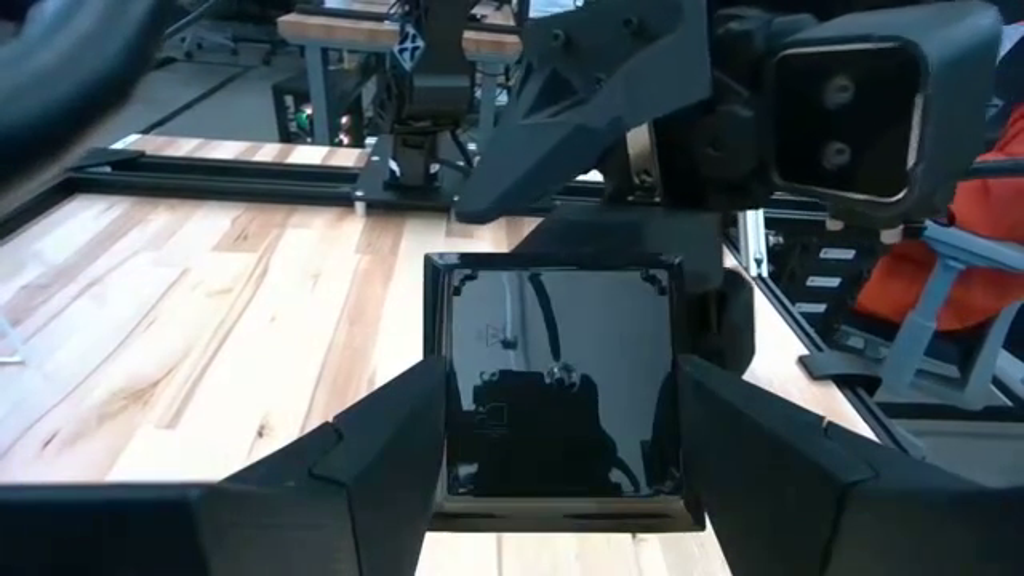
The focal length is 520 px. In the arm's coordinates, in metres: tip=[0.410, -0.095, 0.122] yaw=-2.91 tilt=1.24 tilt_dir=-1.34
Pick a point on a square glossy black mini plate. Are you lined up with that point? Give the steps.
Square glossy black mini plate: at (559, 384)
Spot straight below the gripper: (563, 383)
Offset right in the picture ≈ -0.002 m
Offset up in the picture ≈ -0.005 m
Picture right, in the arm's axes = (cos(yaw), sin(yaw)) = (cos(-2.91), sin(-2.91)) = (-0.973, -0.230)
Picture up, in the arm's axes = (-sin(yaw), cos(yaw)) = (0.230, -0.973)
Move = offset right · picture right + offset up · picture up = -0.002 · (-0.973, -0.230) + (-0.005) · (0.230, -0.973) = (0.001, 0.005) m
New position = tip + move = (0.410, -0.095) + (0.001, 0.005) = (0.411, -0.090) m
Distance to move = √(0.001² + 0.005²) = 0.005 m
Lined up (within 0.02 m)? 0.005 < 0.02, so yes
